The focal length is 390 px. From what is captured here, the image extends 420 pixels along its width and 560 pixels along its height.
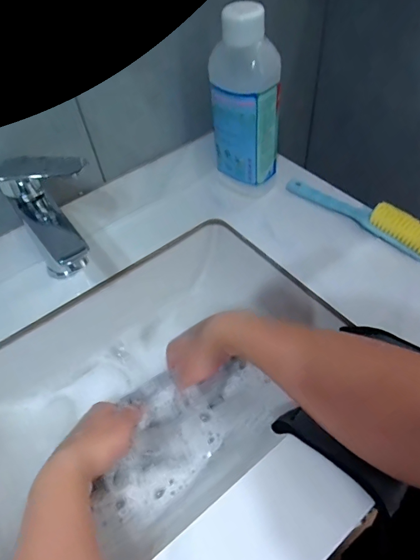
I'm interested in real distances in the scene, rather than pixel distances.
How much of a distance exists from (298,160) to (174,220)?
368 mm

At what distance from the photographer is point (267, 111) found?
1.660 feet

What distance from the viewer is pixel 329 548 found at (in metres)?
0.320

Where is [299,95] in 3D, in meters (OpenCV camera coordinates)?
(0.168, -0.346, 0.736)

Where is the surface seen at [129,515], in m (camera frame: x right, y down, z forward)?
(-0.084, 0.247, 0.399)

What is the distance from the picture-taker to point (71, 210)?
0.542 metres

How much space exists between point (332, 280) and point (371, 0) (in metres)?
0.437

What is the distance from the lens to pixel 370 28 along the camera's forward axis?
0.613 metres

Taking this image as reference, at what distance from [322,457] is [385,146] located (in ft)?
1.966

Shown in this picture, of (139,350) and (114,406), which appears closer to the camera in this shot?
(114,406)

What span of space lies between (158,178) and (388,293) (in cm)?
37.3

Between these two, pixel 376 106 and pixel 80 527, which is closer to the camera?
pixel 80 527

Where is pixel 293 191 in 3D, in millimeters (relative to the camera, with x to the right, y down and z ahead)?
(129, -136, 601)

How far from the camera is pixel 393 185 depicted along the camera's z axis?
2.509 ft

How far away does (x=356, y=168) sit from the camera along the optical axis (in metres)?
0.794

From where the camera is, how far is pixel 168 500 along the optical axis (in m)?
0.410

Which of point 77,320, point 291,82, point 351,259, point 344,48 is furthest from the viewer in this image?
point 291,82

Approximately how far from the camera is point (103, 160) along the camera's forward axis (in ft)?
1.748

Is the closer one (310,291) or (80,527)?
(80,527)

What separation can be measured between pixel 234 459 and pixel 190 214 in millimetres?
356

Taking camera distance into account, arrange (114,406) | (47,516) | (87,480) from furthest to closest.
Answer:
1. (114,406)
2. (87,480)
3. (47,516)

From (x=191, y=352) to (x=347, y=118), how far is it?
56.3 cm

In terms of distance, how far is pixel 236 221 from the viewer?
1.921 feet
